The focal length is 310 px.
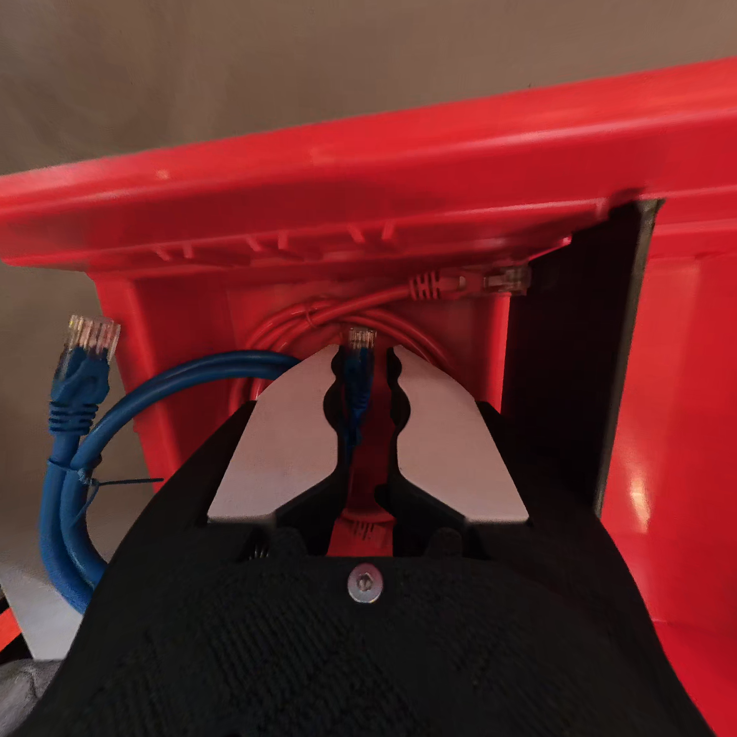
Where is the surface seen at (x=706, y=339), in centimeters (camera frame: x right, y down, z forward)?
(13.6, -1.2, 12.4)

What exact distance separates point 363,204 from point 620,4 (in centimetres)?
13.5

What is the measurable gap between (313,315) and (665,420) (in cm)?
16.1

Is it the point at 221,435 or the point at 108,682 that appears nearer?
the point at 108,682

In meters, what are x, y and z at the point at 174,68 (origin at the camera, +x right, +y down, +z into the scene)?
(-0.081, -0.126, 0.129)

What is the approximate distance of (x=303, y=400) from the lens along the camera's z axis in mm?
94

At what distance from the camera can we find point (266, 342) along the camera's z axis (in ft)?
0.47

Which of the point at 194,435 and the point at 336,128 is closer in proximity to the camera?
the point at 336,128

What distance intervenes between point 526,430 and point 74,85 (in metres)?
0.24

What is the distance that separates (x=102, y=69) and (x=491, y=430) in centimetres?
21.4

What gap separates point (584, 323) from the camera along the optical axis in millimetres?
67

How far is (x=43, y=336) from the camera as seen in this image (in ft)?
0.58

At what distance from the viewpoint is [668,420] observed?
135 millimetres

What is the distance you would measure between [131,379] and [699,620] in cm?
29.0

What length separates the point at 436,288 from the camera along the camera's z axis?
0.352 ft

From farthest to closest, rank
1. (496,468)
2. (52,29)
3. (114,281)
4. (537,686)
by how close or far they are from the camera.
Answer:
1. (52,29)
2. (114,281)
3. (496,468)
4. (537,686)

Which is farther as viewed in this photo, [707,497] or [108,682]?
[707,497]

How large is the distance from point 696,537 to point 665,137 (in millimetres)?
197

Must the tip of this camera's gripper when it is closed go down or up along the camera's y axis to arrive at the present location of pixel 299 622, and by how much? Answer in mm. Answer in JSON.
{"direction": "down", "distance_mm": 45}

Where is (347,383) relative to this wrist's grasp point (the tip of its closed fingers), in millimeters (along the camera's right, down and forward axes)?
(-9, 15, -2)

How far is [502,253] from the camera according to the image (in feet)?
0.29

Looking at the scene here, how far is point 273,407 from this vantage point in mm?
92

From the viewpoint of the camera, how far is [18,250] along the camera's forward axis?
7.2cm

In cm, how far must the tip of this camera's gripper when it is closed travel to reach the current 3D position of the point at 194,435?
8.4

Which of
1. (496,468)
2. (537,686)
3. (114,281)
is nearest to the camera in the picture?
(537,686)

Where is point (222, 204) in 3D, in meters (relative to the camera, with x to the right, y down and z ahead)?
(-0.025, -0.028, 0.053)

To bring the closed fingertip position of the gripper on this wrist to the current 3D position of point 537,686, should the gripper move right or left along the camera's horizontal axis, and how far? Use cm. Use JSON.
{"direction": "right", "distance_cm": 2.2}
